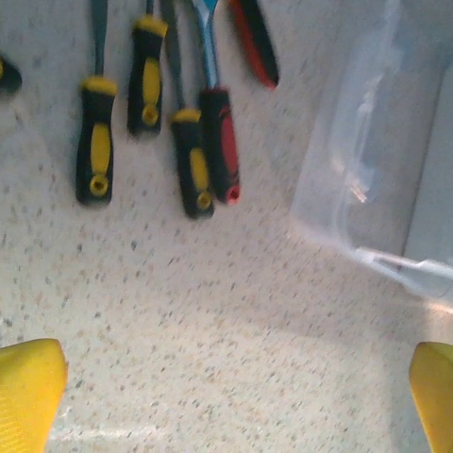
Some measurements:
left or right to line up w/ the screwdrivers at <144, 85>? Answer: Confirmed: left.
